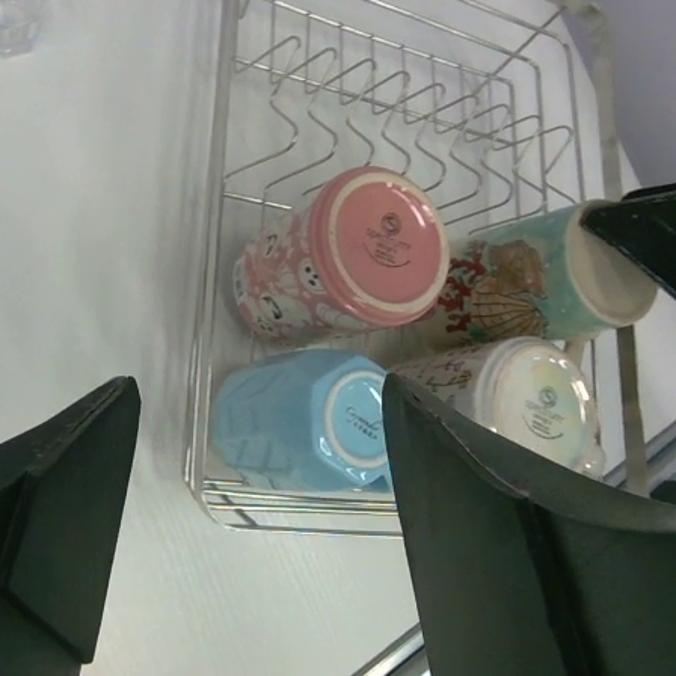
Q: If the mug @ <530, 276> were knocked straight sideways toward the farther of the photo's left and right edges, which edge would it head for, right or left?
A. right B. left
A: B
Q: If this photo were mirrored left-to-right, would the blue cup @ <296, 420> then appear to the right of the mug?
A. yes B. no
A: A
